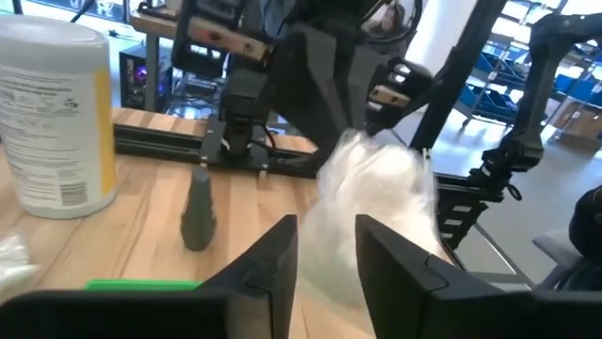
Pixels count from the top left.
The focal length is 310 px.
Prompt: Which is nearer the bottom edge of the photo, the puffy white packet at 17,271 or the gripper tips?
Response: The puffy white packet at 17,271.

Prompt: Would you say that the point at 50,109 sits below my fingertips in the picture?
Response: No.

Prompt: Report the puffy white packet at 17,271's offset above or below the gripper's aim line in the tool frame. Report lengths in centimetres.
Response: Down by 14.1 cm.

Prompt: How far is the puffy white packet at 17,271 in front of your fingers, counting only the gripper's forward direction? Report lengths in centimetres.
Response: Around 15.3 cm.

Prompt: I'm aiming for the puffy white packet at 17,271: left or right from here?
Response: Left.

